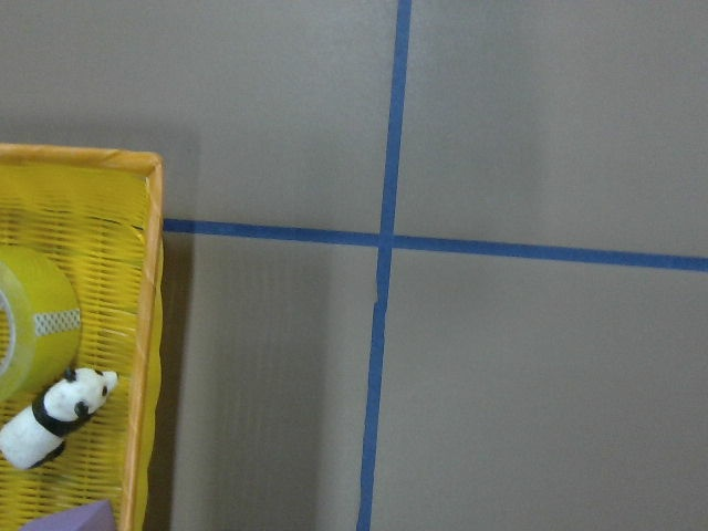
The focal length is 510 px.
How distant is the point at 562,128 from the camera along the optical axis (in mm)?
374

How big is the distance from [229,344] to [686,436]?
0.337m

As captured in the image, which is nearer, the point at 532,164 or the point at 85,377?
the point at 85,377

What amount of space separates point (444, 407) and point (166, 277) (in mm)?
229

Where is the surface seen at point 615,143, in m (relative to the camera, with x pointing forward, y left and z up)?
(0.372, -0.189, 0.088)

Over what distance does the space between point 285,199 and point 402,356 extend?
0.146 metres

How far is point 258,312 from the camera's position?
1.256 feet

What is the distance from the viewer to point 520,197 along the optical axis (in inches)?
14.75

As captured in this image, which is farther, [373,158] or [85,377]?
[373,158]

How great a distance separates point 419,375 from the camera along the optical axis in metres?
0.375

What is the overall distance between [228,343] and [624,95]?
1.128 ft

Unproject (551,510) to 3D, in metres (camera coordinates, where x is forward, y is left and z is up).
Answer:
(0.367, -0.141, -0.177)

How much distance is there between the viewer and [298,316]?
1.252ft

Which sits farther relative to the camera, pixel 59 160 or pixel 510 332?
pixel 510 332

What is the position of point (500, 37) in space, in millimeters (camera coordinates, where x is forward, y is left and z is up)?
(379, -107, 168)

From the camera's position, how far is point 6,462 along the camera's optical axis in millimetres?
382

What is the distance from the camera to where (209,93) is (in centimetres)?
39.1

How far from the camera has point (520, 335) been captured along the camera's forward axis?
372 mm

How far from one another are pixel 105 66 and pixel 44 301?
185 millimetres

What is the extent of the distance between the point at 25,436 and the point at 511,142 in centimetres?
39.1

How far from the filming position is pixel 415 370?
0.376 metres
